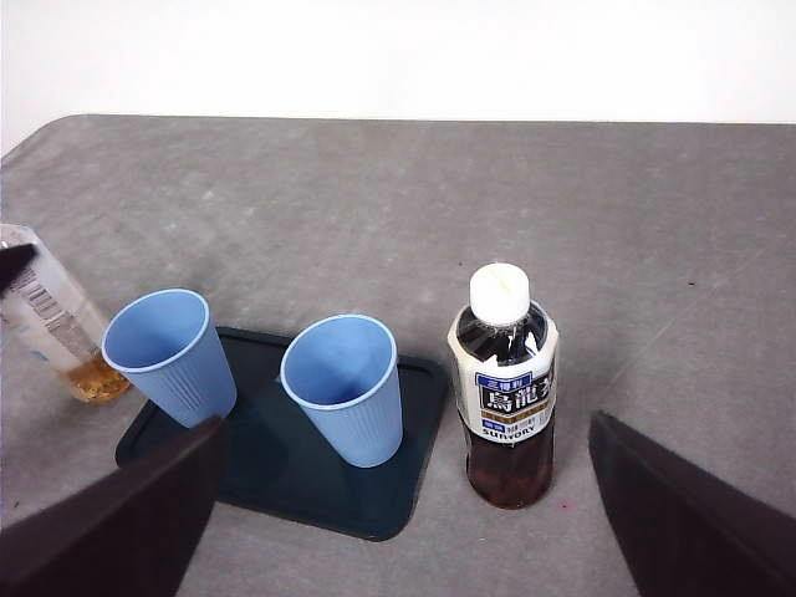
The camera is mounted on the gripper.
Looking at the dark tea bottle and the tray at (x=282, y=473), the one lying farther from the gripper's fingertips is the tray.
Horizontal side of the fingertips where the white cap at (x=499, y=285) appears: right
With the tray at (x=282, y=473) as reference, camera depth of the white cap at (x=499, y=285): closer.
